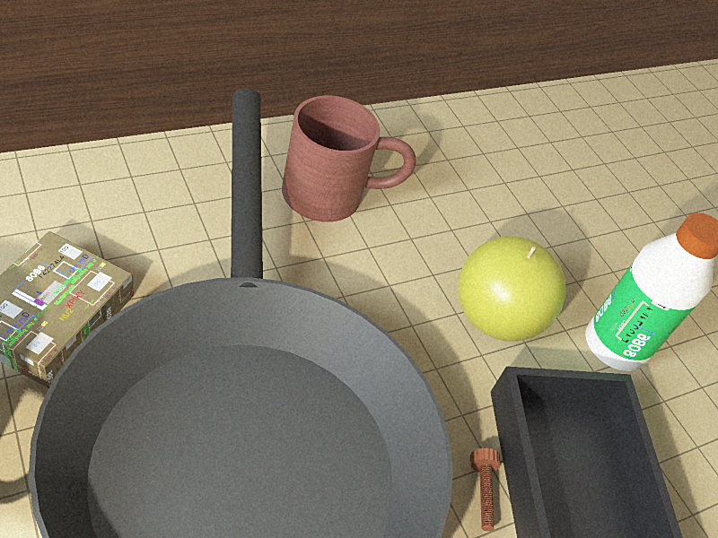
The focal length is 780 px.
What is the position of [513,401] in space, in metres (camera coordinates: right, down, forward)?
(0.103, 0.088, 0.517)

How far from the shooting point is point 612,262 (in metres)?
0.672

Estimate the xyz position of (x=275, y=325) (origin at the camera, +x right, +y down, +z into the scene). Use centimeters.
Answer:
(-5.8, 3.9, 53.7)

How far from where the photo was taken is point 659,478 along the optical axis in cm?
50.2

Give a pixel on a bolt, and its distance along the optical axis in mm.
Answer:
(485,467), 506 mm

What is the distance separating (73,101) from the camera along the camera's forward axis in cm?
183.5

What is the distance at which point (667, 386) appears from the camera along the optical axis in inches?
23.47

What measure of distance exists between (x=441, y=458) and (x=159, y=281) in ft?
0.787

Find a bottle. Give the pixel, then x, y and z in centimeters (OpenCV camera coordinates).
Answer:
(655, 294), at (20.3, 1.8, 53.5)

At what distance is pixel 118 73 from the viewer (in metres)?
1.930

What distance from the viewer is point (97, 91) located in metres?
1.873

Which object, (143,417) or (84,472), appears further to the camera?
(143,417)

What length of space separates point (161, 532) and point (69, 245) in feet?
0.683

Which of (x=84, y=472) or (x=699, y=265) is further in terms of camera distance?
(x=699, y=265)

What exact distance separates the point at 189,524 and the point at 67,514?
0.068 meters

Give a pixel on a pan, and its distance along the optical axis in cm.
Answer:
[240,410], 50.7 cm

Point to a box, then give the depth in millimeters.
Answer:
(56, 304), 504 millimeters

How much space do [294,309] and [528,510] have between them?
19.8cm

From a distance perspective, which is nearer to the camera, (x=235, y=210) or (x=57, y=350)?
(x=57, y=350)

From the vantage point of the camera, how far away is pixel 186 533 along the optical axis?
1.475ft

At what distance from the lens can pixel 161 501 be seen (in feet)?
1.505
